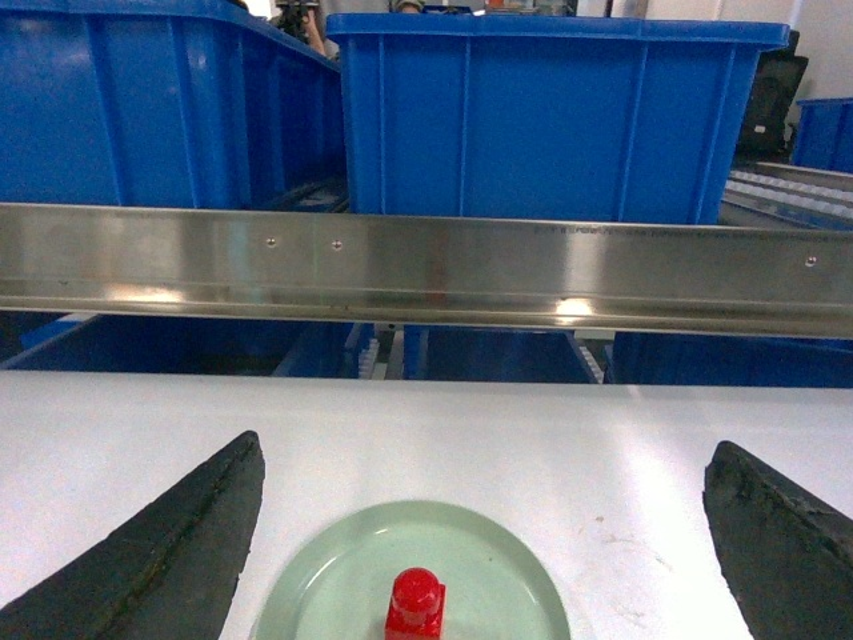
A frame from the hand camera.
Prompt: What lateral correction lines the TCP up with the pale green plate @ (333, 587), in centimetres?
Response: 7.6 cm to the left

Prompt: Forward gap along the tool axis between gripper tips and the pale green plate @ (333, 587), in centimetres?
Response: roughly 13.9 cm

